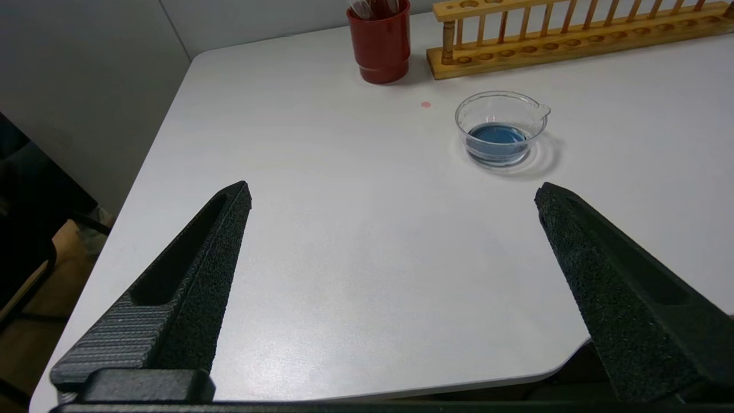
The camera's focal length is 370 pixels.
> If you stretched a string from the spot at (85, 26) straight to the spot at (619, 104), how long would it be, in centimeters?
82.1 cm
> If you stretched a string from the spot at (468, 337) straight to the spot at (558, 123), how long would it be, in centimeters?
27.3 cm
> If you stretched a string from the spot at (324, 136) straight to the spot at (327, 111), how long would it be, in centimeters?
5.0 cm
